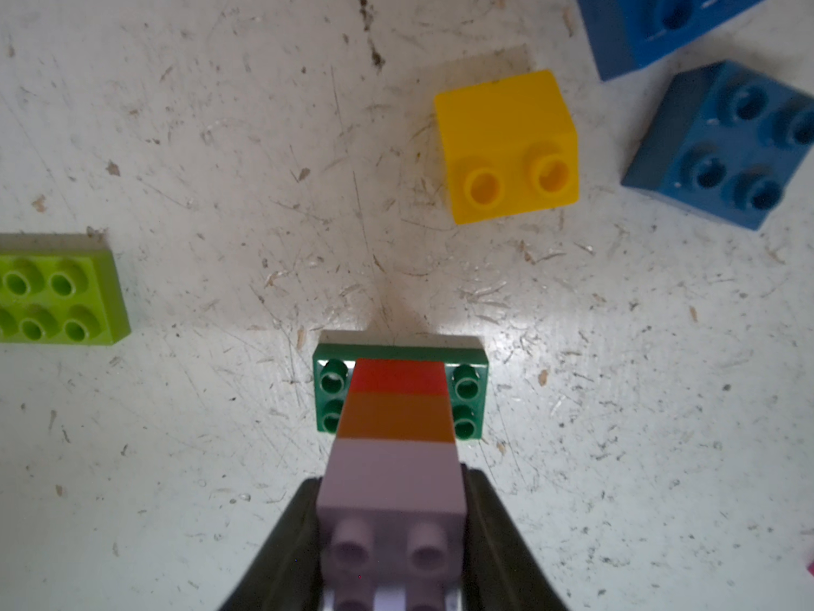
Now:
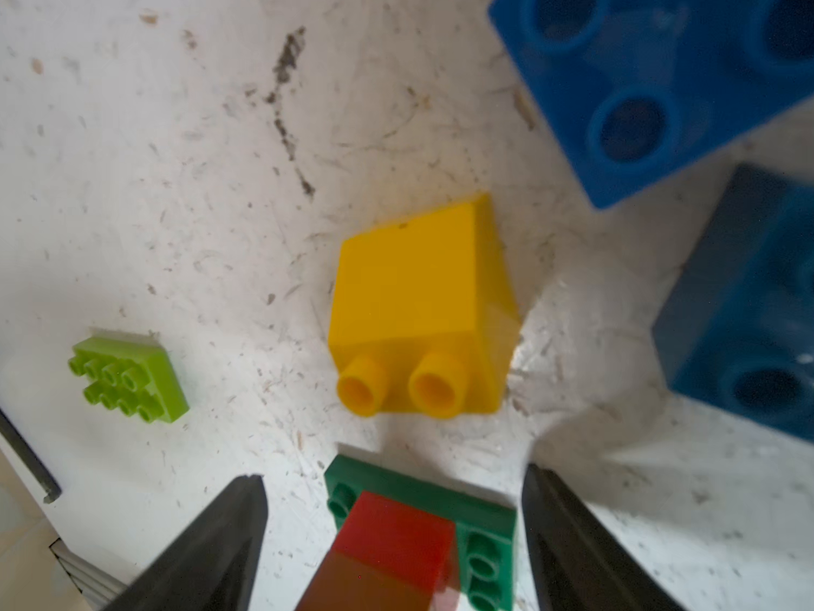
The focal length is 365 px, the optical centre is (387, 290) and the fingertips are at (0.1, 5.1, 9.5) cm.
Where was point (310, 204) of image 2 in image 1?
[376, 75]
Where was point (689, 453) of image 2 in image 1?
[630, 273]
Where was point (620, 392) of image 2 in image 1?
[596, 234]
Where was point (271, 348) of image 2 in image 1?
[288, 232]
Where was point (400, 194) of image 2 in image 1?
[466, 74]
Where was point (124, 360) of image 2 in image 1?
[50, 260]
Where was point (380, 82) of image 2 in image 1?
out of view
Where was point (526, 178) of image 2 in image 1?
[562, 71]
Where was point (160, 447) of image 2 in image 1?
[48, 406]
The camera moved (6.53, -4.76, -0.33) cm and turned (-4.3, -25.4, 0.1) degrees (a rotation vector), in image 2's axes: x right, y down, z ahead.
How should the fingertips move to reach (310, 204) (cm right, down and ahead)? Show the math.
Same point in image 1: (376, 75)
Lens distortion: small
Corrected for the turn = (376, 75) rotated by (4.3, 25.4, -0.1) degrees = (551, 13)
Shift in x = 551 - 310 = 241 px
Pixels from centre = 551 - 387 = 164 px
Depth = (focal length * move right - pixels from centre * move ahead) / shift = (365 * 6.53 - 164 * (-0.33)) / 241 = (2383.45 - (-54.12)) / 241 = 2437.57 / 241 = 10.1 cm
Right of the camera ~ -2.1 cm
Down from the camera ~ -2.2 cm
Offset = (right, down, depth) - fingertips = (-2.1, -2.2, 10.1) - (0.1, 5.1, 9.5) = (-2.2, -7.3, 0.6) cm
Is that point where the fingertips would close? no
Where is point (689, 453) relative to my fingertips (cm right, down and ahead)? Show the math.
Same point in image 1: (630, 273)
Lens distortion: small
Corrected for the turn = (630, 273) rotated by (4.3, 25.4, -0.1) degrees = (1001, 225)
Shift in x = 1001 - 689 = 312 px
Pixels from centre = 1001 - 387 = 614 px
Depth = (focal length * move right - pixels from centre * move ahead) / shift = (365 * 6.53 - 614 * (-0.33)) / 312 = (2383.45 - (-202.62)) / 312 = 2586.07 / 312 = 8.3 cm
Right of the camera ~ 6.9 cm
Down from the camera ~ 3.5 cm
Offset = (right, down, depth) - fingertips = (6.9, 3.5, 8.3) - (0.1, 5.1, 9.5) = (6.8, -1.6, -1.2) cm
Is that point where the fingertips would close? no
